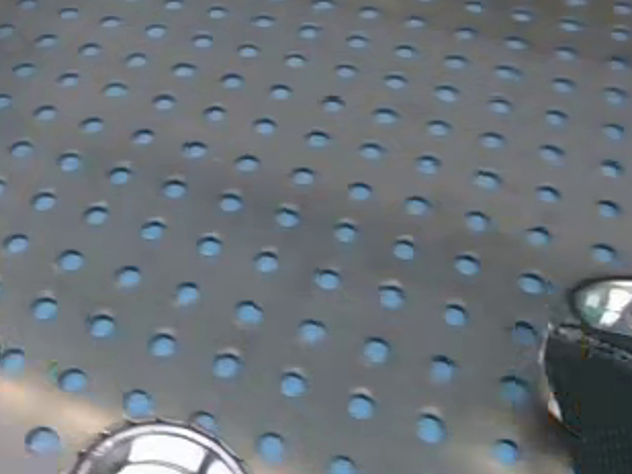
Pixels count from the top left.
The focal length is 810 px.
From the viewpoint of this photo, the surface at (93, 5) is 295 mm away.
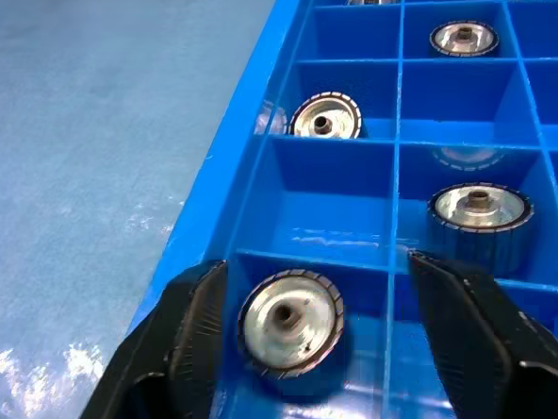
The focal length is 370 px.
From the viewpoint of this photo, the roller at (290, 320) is 112 mm away.
